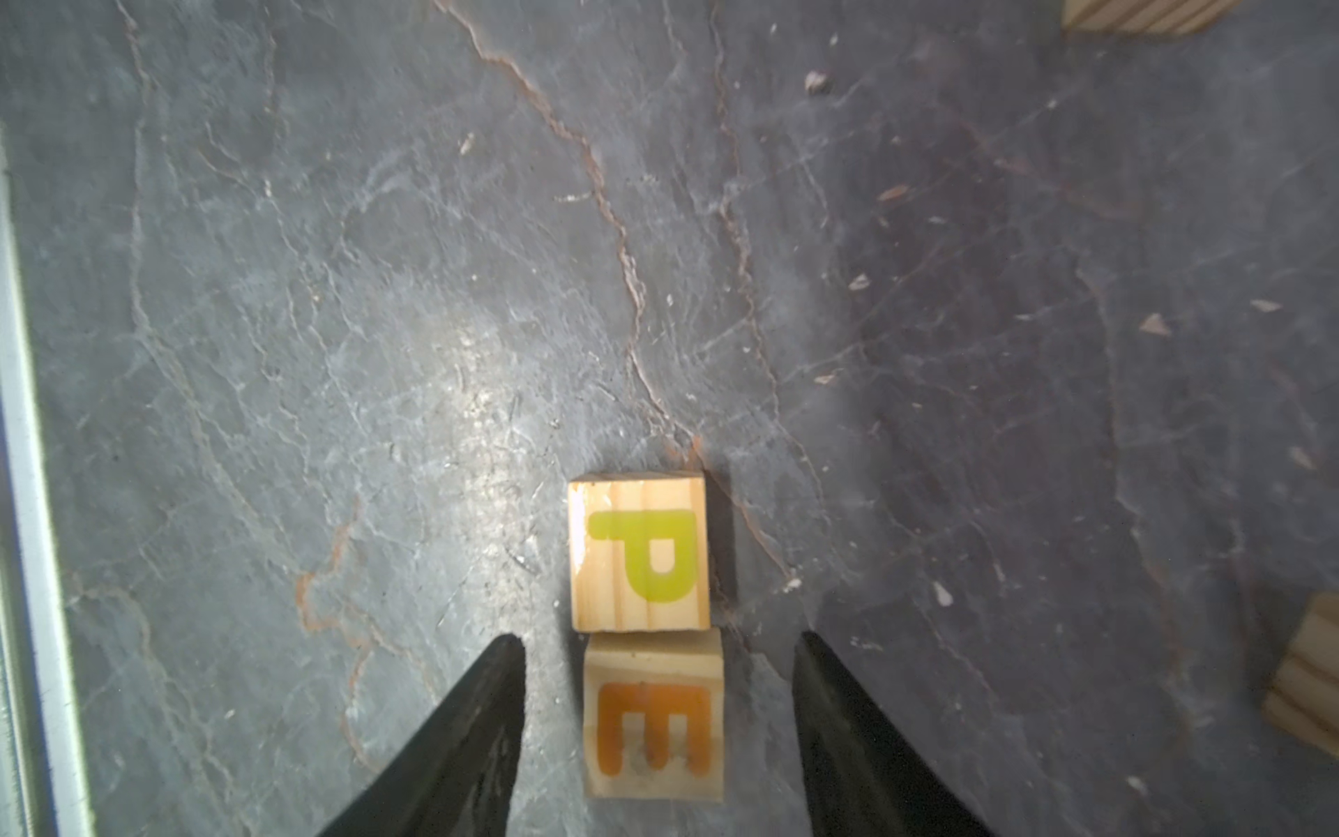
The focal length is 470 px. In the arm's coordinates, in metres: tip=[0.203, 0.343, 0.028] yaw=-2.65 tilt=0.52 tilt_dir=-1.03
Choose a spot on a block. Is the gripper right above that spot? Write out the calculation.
Block: at (634, 515)
Going straight down, the gripper lands at: (662, 662)
Error right in the picture ≈ -0.006 m
Error up in the picture ≈ 0.029 m
Picture right, in the arm's axes = (cos(yaw), sin(yaw)) = (cos(-2.65), sin(-2.65)) = (-0.882, -0.472)
Picture up, in the arm's axes = (-sin(yaw), cos(yaw)) = (0.472, -0.882)
Move = error right × picture right + error up × picture up = -0.006 × (-0.882, -0.472) + 0.029 × (0.472, -0.882) = (0.019, -0.023) m
Goal = tip + move = (0.203, 0.343) + (0.019, -0.023) = (0.222, 0.320) m
Length of the move = √(0.019² + (-0.023)²) = 0.030 m
Lined up (within 0.02 m)? 0.030 ≥ 0.02, so no
